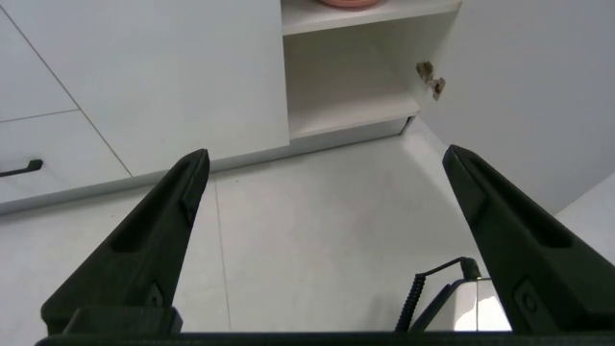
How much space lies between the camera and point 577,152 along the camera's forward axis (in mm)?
516

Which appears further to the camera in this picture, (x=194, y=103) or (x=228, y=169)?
(x=228, y=169)

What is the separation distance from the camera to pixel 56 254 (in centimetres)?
74.5

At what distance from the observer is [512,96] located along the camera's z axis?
0.587 metres

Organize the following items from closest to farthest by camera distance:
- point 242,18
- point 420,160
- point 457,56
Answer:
1. point 242,18
2. point 457,56
3. point 420,160

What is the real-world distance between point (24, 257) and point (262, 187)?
58.9cm

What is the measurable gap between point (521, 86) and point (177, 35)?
0.608 metres

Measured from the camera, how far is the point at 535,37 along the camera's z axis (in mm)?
517

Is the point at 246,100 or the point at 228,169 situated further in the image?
the point at 228,169

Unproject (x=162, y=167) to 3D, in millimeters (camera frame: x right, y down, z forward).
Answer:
(-339, -25, 742)

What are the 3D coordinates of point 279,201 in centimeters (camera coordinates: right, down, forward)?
(-7.0, 6.1, 82.5)

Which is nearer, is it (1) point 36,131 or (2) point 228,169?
(1) point 36,131

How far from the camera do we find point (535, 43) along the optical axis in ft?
1.707

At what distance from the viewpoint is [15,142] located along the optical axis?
60.3 cm

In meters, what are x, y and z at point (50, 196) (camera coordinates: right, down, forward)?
(-0.655, 0.047, 0.798)

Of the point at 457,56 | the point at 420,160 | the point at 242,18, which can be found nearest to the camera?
the point at 242,18

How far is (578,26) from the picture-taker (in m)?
0.459

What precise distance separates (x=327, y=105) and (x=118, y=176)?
550 millimetres

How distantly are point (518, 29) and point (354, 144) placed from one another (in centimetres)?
48.8

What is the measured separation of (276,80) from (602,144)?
557 millimetres

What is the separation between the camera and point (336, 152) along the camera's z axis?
0.922 meters

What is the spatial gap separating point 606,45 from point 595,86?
5.7cm

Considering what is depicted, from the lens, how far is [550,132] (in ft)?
1.788
